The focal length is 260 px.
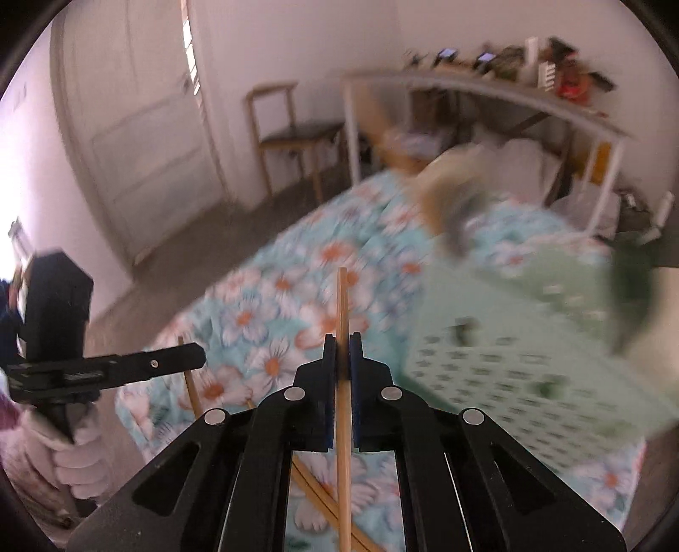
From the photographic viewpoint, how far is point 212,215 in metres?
1.460

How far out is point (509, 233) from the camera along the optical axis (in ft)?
1.016

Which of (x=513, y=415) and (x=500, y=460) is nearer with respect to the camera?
(x=500, y=460)

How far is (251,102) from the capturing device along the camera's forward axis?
1.044 meters

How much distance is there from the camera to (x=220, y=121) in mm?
1118

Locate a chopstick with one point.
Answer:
[193,391]

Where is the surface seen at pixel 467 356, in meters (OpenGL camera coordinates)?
(0.069, -0.044, -0.133)

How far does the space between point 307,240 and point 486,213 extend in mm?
267

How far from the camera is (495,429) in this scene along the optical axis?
2.57 inches

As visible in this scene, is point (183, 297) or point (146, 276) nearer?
point (183, 297)

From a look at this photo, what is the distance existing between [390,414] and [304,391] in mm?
33

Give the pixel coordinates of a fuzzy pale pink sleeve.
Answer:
[28, 484]

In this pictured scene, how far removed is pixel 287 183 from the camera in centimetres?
158.7

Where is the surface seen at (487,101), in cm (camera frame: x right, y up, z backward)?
(94.8, 120.1, -126.7)

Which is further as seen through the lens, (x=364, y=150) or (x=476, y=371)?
(x=364, y=150)

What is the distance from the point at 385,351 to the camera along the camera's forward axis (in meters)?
0.226

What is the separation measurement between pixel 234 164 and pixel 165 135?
489 mm

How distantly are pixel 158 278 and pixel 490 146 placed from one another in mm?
1794

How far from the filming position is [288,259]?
334mm
